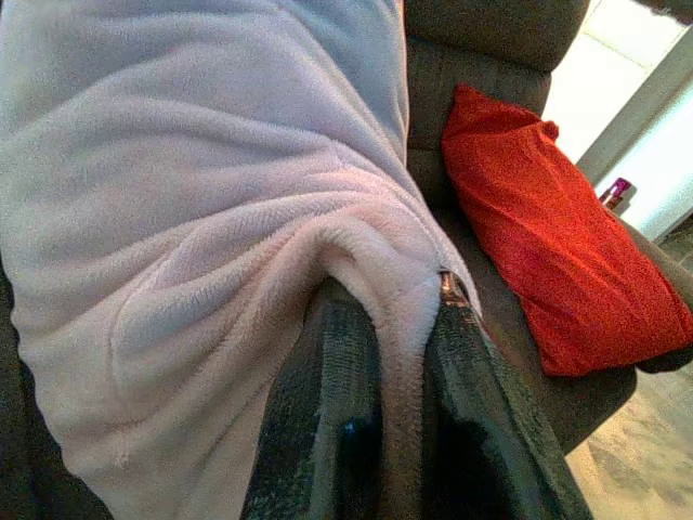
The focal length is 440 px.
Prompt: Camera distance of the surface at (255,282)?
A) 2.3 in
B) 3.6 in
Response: B

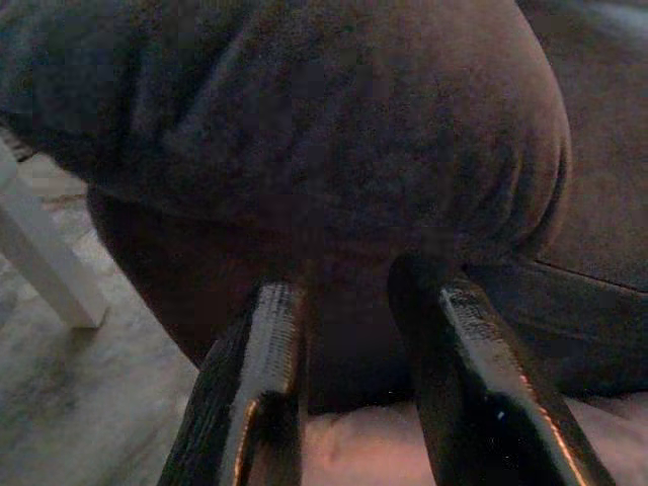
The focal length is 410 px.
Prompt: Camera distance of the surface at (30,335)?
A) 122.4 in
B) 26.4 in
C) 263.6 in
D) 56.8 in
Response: B

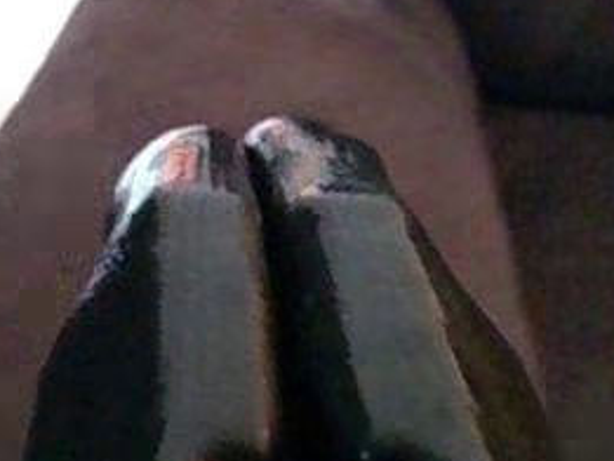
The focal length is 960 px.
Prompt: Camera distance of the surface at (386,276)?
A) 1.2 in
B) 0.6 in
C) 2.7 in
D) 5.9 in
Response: C

